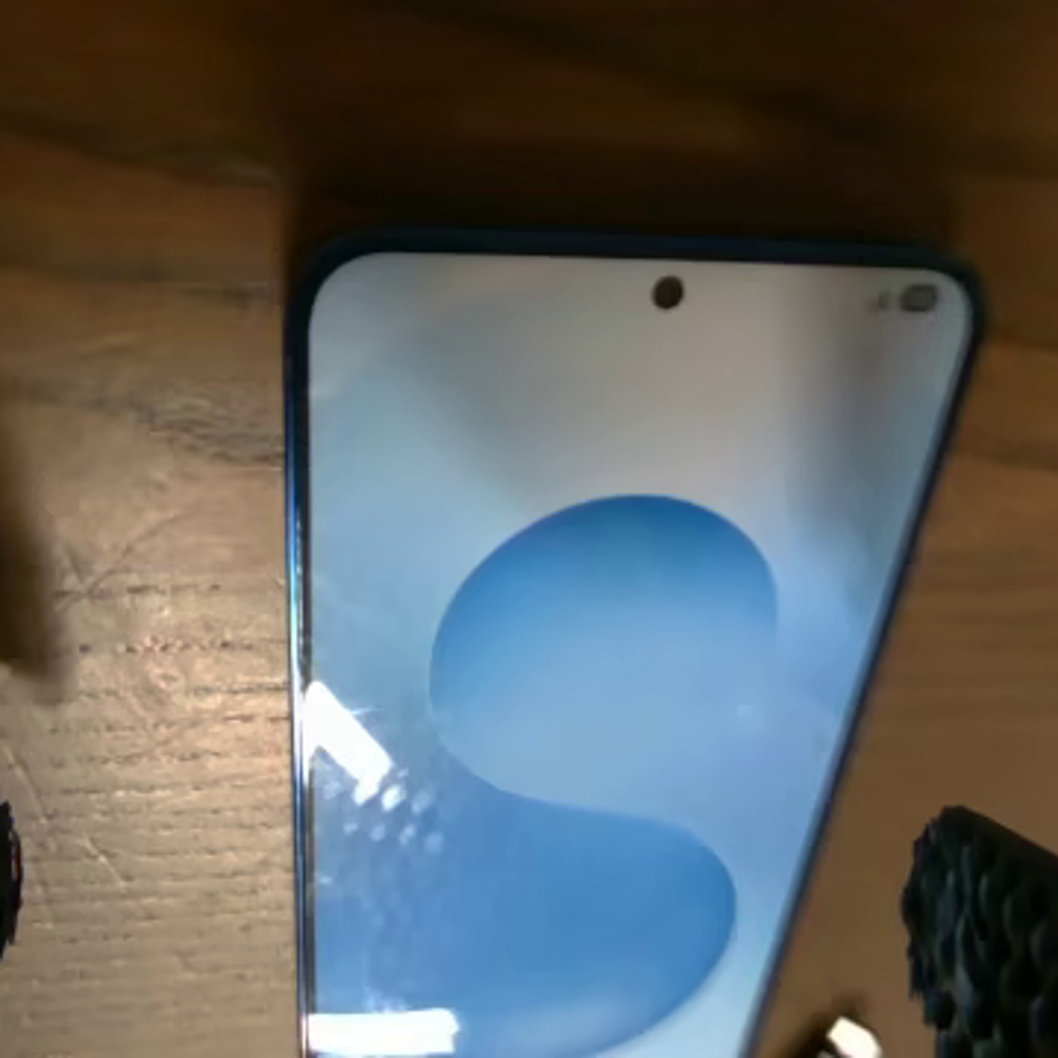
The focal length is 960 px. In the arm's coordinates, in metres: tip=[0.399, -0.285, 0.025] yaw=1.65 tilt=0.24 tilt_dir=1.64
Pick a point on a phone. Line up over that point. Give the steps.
Phone: at (621, 424)
Going straight down, the gripper lands at: (409, 728)
Offset right in the picture ~ 0.023 m
Offset up in the picture ~ 0.038 m
Picture right, in the arm's axes = (cos(yaw), sin(yaw)) = (cos(1.65), sin(1.65)) = (-0.079, 0.997)
Picture up, in the arm's axes = (-sin(yaw), cos(yaw)) = (-0.997, -0.079)
Move = offset right * picture right + offset up * picture up = 0.023 * (-0.079, 0.997) + 0.038 * (-0.997, -0.079) = (-0.040, 0.020) m
New position = tip + move = (0.399, -0.285) + (-0.040, 0.020) = (0.359, -0.265) m
Distance to move = sqrt((-0.040)**2 + 0.020**2) = 0.045 m
Lined up already (within 0.02 m)? 0.045 >= 0.02, so no
